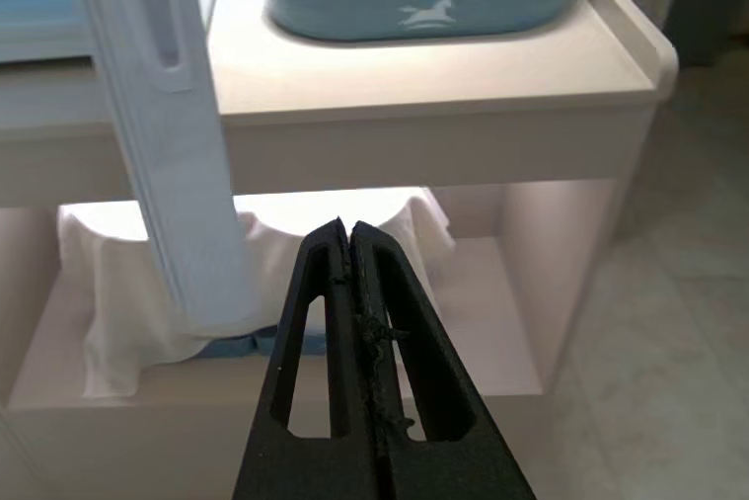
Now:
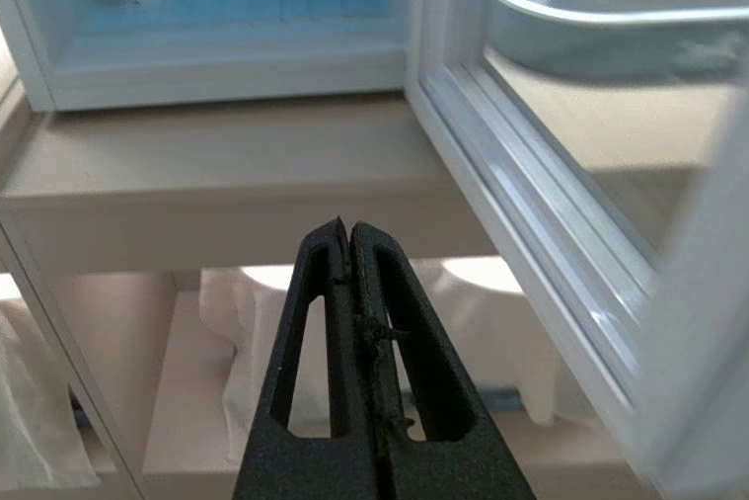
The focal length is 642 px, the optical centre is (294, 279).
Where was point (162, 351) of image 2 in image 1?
[37, 304]
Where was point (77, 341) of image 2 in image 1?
out of view
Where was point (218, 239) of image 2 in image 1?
[3, 178]
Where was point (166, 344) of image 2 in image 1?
[43, 299]
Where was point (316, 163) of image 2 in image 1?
[74, 110]
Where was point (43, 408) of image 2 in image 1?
out of view
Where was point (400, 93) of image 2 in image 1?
hidden
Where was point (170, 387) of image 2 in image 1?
[42, 337]
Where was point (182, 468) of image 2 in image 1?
[42, 406]
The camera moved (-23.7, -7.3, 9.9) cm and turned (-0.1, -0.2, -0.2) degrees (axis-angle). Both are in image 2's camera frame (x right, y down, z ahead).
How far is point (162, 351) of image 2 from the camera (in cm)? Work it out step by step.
Same point in image 1: (37, 304)
Lens distortion: small
Without the rotation = (37, 304) rotated by (0.1, 0.2, 0.2) degrees = (40, 302)
Shift in x = 40 - 162 = -122 px
Pixels from centre = 40 - 294 = -254 px
Depth = (focal length * move right - pixels from centre * move ahead) / shift = (642 * (-23.7) - (-254) * 9.9) / (-122) = (-15215.4 - (-2514.6)) / (-122) = -12700.8 / (-122) = 104.1 cm
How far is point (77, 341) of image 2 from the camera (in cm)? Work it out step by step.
Same point in image 1: out of view, so can't triangulate
Depth: about 71.9 cm
